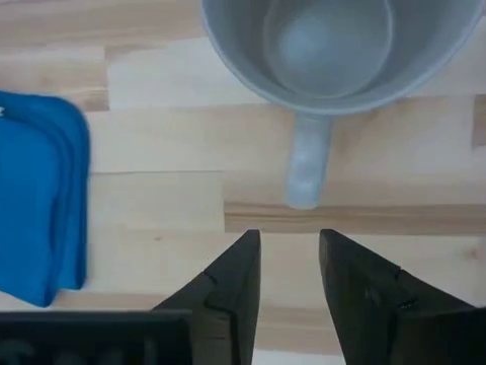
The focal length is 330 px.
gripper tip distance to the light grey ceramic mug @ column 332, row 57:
13.9cm
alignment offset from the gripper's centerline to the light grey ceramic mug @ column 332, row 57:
3.6cm to the right / 5.8cm up
